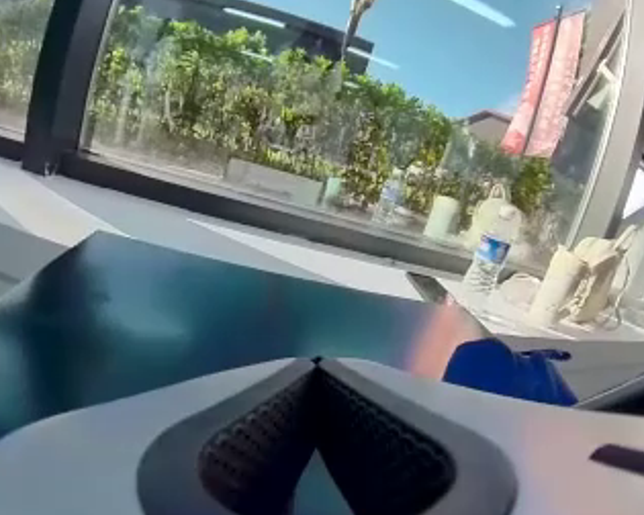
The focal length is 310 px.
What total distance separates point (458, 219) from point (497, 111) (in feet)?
1.195

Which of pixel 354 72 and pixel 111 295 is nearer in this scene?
pixel 111 295

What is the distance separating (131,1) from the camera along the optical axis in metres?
0.521

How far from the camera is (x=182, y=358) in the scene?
0.175 m

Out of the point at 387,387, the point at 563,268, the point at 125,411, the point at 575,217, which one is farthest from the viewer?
the point at 575,217

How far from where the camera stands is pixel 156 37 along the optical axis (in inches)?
22.70

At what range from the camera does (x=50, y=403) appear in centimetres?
11.2

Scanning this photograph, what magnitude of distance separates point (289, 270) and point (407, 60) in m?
0.636

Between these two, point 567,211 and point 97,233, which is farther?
point 567,211

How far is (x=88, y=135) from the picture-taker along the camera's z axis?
636mm

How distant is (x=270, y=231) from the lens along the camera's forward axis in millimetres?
717

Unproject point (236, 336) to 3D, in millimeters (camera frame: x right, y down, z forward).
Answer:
(-59, 56, 211)

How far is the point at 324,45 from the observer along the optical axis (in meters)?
0.660

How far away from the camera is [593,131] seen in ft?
2.998

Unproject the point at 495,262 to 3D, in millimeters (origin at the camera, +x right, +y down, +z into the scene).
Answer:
(350, 17, 583)

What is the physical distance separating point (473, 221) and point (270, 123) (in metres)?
0.705

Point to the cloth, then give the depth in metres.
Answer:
(512, 372), 0.157 metres

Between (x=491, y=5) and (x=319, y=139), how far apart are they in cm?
68.0
